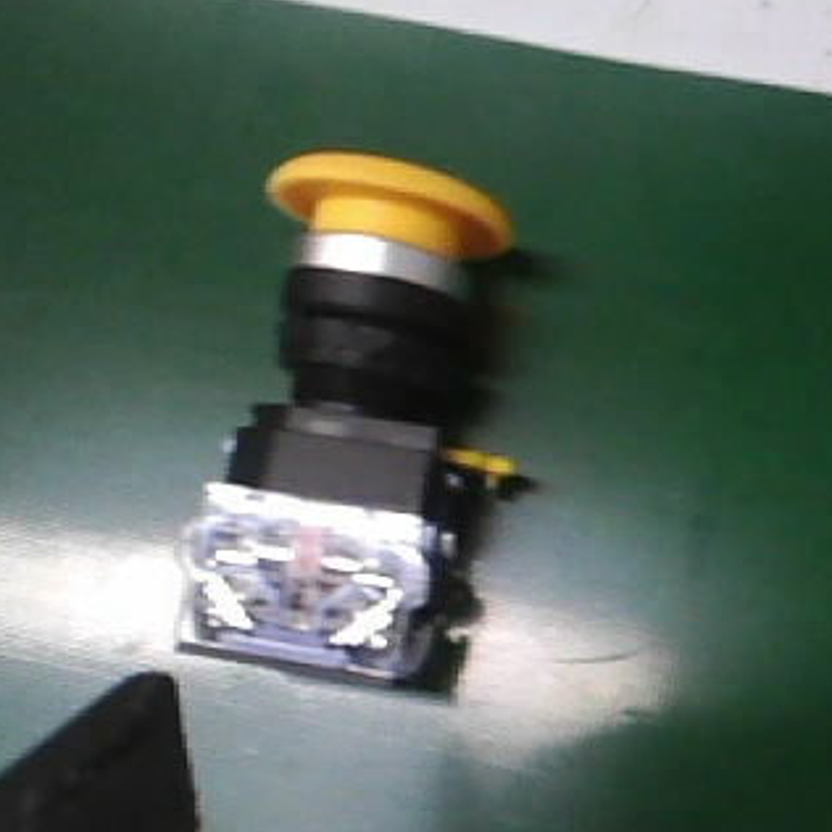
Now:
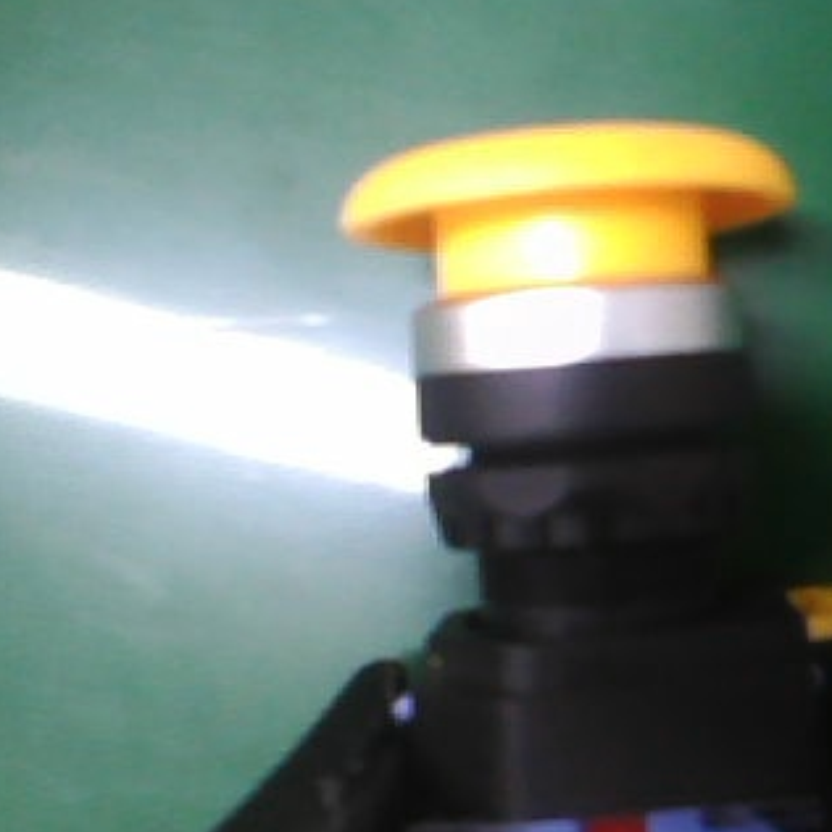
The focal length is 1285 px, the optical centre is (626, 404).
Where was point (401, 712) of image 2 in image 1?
on the gripper
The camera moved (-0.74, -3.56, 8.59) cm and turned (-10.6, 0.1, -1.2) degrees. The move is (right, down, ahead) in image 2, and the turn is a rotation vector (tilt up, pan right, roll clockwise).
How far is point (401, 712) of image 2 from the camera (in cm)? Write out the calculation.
In image 1: it moves with the camera, so can't triangulate
Depth by eye ~ 10.3 cm
